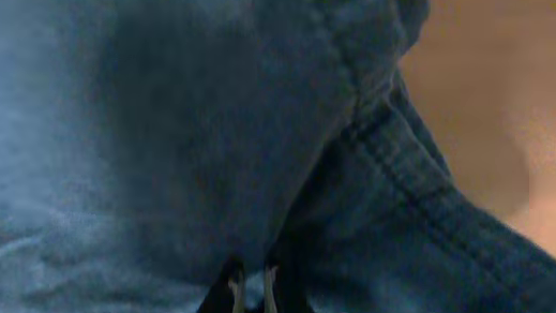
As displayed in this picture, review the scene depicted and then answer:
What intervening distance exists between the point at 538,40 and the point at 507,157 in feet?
0.102

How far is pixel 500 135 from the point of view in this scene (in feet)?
0.326

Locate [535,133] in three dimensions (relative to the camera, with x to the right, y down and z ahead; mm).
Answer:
(70, -6, 100)

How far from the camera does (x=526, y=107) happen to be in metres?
0.098

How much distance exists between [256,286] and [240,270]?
0.016m

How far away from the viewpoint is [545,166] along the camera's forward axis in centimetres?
10.3

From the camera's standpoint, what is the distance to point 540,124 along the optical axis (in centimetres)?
10.0

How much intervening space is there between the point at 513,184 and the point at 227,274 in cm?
8.5

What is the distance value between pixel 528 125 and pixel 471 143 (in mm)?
16

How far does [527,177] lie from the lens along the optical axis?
0.340 ft

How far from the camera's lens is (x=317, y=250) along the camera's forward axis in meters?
0.099

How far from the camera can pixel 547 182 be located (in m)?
0.105

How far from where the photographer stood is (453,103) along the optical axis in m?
0.096

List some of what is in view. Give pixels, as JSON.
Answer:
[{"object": "shorts", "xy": [128, 130]}, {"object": "stitched hem", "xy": [416, 173]}]

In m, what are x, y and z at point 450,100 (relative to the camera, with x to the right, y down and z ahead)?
(0.046, -0.015, 0.096)
